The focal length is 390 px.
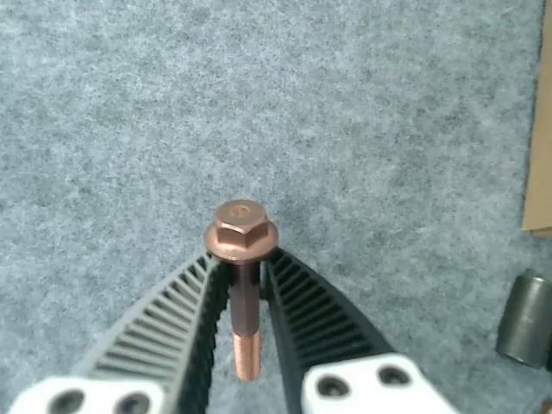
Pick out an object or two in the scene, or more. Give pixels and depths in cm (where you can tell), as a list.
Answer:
- copper bolt (243, 294): 12.2 cm
- grey carpet (260, 103)
- cardboard box (542, 155)
- dark sleeve (528, 320)

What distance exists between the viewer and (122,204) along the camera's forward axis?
18.5cm

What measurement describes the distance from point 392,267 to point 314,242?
0.039 meters

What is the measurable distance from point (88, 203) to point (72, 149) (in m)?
0.027

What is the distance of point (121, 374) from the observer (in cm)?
8.0

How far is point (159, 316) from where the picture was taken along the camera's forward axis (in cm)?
9.4

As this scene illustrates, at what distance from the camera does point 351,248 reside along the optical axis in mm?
185

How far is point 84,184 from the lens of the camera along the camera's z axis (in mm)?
185

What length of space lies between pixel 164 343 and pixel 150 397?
0.019 meters

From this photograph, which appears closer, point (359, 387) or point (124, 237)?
point (359, 387)

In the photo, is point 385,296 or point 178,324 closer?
point 178,324

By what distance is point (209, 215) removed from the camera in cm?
18.4

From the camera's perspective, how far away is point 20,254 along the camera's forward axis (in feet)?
0.586

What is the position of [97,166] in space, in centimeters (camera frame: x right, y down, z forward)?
(-8.2, -1.9, 18.6)

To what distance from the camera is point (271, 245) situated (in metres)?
0.114

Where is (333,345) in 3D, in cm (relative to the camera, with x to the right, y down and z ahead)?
(1.4, 3.1, 8.6)

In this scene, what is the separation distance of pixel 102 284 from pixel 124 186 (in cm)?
4.6
